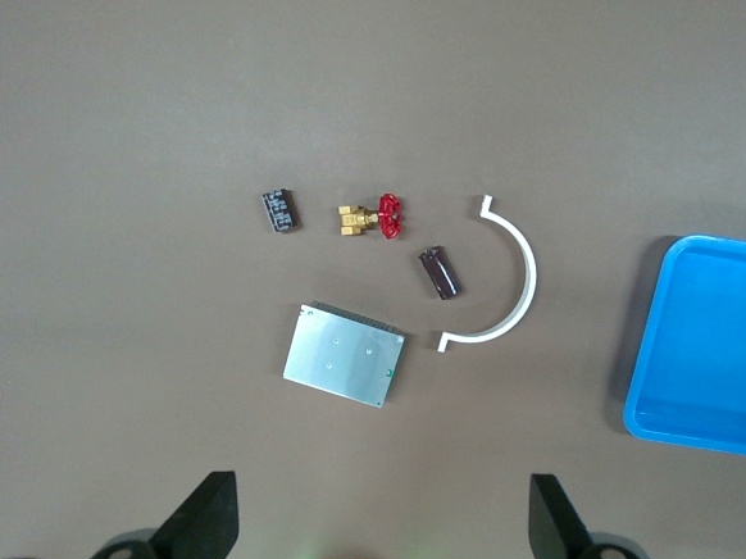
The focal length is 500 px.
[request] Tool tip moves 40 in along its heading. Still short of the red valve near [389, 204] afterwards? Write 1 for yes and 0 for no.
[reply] 0
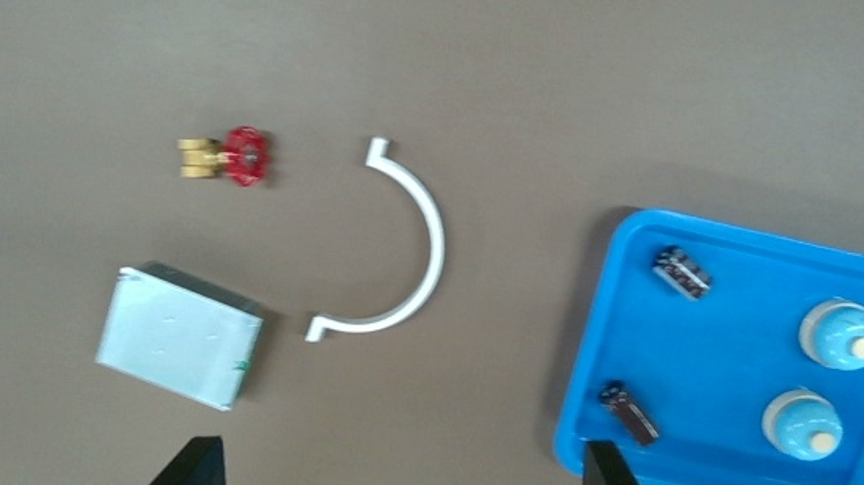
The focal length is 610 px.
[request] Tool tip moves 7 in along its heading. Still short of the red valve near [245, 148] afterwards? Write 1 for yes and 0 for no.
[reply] 1
